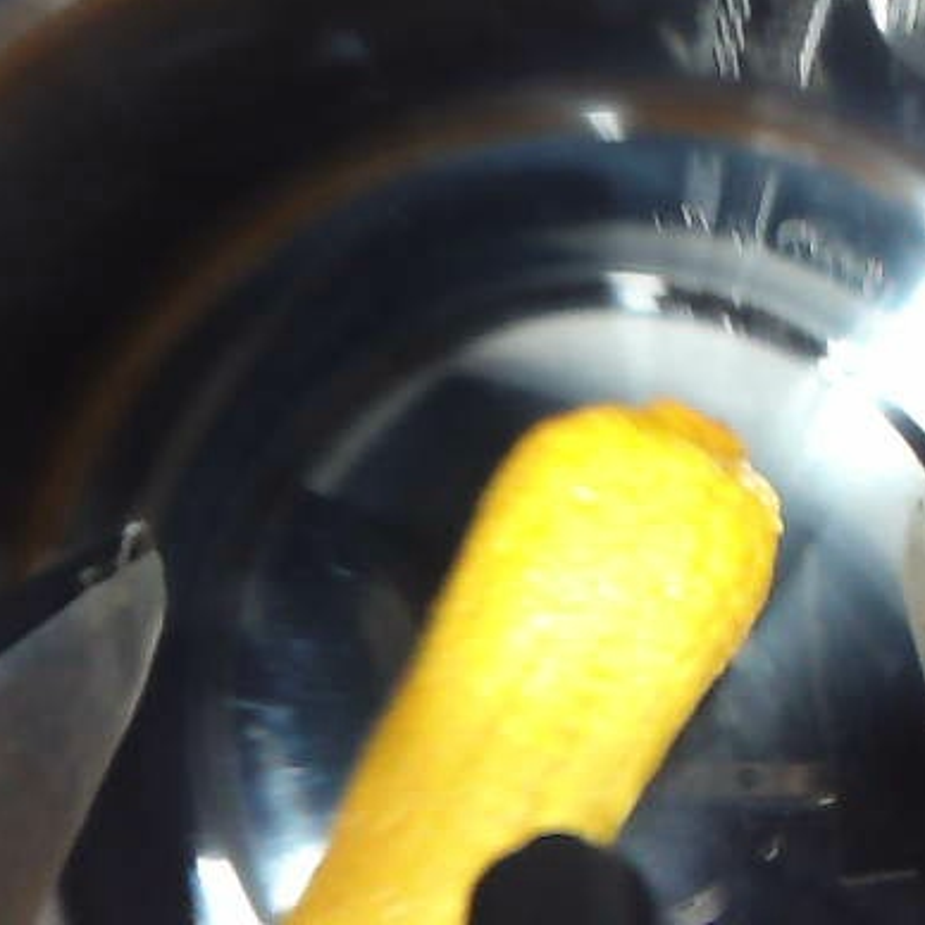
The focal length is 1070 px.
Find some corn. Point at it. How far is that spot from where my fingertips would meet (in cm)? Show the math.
Where the fingertips would meet: at (540, 556), depth ≈ 13.4 cm
Corn: at (570, 640), depth ≈ 13.9 cm
Ahead = object depth - fingertip depth = 13.9 - 13.4 = 0.5 cm
Right of the fingertips ≈ 0.4 cm
Down from the fingertips ≈ 1.2 cm
Total distance = √(ahead² + right² + down²) = √(0.5² + 0.4² + 1.2²) = 1.4 cm
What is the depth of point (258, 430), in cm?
18.0
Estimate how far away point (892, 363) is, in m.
0.18
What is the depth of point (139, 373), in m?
0.16
